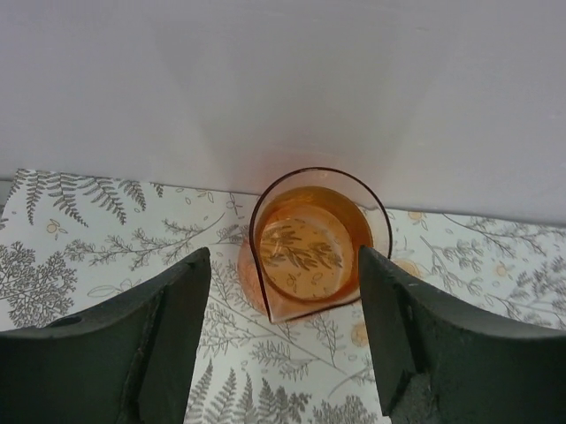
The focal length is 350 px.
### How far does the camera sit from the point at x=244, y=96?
Maybe 0.181 m.

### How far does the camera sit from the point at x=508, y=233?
Maybe 0.325 m.

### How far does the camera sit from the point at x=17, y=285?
Maybe 0.267 m.

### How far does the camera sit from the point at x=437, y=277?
Maybe 0.305 m.

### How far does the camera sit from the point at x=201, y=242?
Maybe 0.292 m.

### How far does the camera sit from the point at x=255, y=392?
Maybe 0.265 m.

